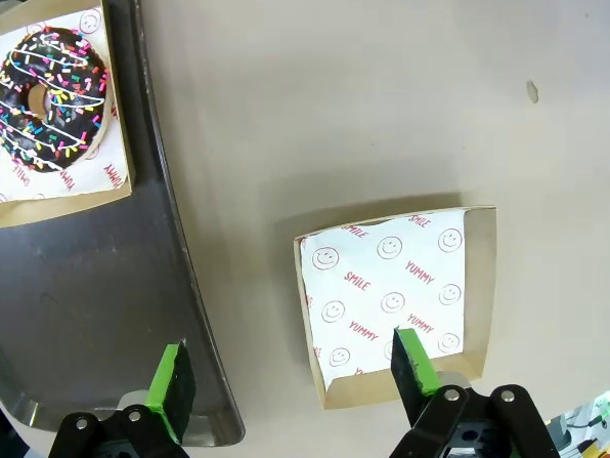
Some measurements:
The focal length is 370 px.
<question>Say the depth of the surface at (557, 390).
(A) 30.8cm
(B) 6.4cm
(C) 67.8cm
(D) 14.0cm</question>
<answer>A</answer>
<question>what depth is the surface at (38, 74) at
(A) 24.5cm
(B) 11.2cm
(C) 7.5cm
(D) 16.6cm</question>
<answer>D</answer>
<question>From this vantage point, how far off is the surface at (509, 368)?
(A) 29.2cm
(B) 43.5cm</question>
<answer>A</answer>
<question>Could you tell me how far apart the surface at (486, 244) and the surface at (509, 368) really are?
(A) 15.0cm
(B) 34.0cm
(C) 22.6cm</question>
<answer>A</answer>
<question>Say whether the surface at (486, 244) is located less than 13cm from the camera that shot this.
(A) Yes
(B) No</question>
<answer>B</answer>
